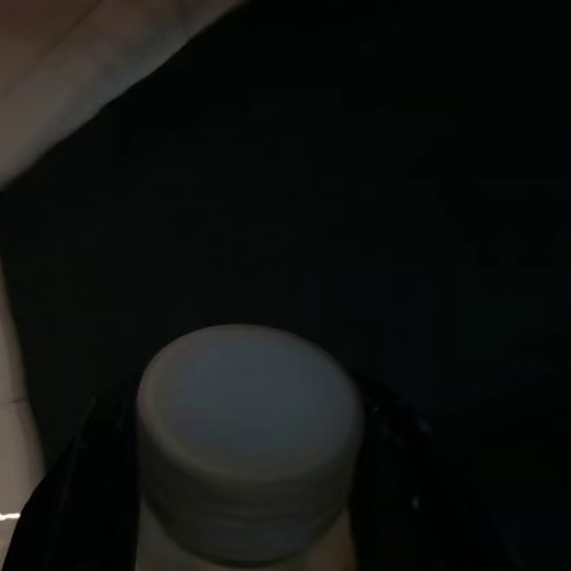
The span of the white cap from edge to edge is 3cm.
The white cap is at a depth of 8cm.
